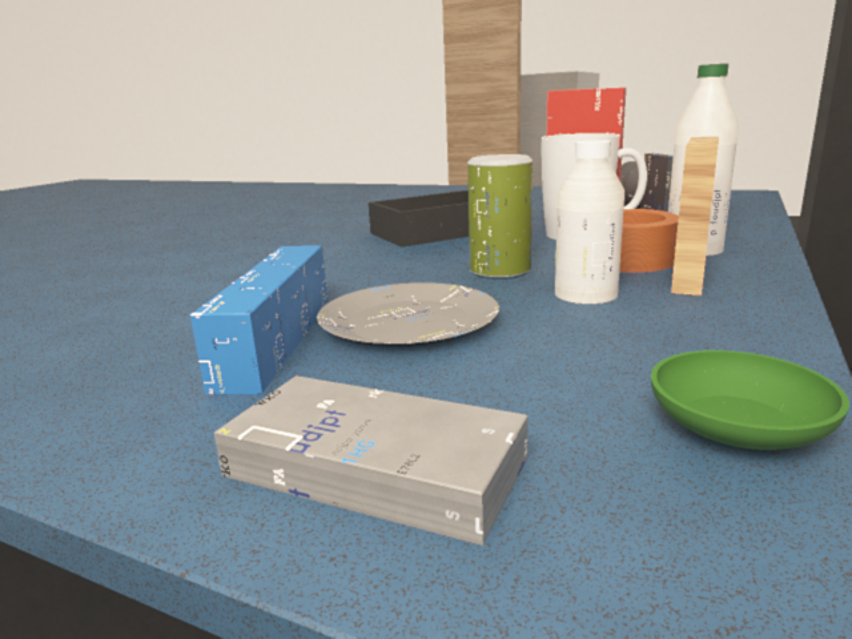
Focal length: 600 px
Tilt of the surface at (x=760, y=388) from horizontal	38°
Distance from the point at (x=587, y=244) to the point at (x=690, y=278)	10.6 centimetres
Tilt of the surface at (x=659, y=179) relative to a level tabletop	90°
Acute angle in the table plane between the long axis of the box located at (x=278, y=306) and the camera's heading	6°
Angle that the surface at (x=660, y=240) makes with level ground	90°
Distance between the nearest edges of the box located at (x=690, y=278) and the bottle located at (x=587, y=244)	4.8 centimetres
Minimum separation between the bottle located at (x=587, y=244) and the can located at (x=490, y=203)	5.2 centimetres
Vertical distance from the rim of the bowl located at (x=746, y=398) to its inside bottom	2.1 centimetres
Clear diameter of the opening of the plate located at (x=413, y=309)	15.1 centimetres
